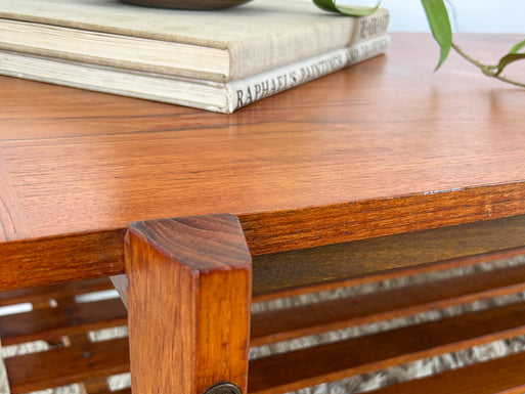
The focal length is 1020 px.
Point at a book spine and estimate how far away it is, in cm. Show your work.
Position in the image: (304, 43)
Opposite edges: (230, 66), (388, 18)
Apparent size = √((388 − 230)² + (66 − 18)²) = 165 px
Actual size ≈ 15.4 cm
Depth = focal length × actual size ÷ apparent size = 1020 × 15.4 ÷ 165 = 95.2 cm
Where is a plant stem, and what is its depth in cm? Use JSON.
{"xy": [518, 83], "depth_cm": 102.2}
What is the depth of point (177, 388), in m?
0.643
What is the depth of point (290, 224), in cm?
68.4
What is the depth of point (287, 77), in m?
0.943
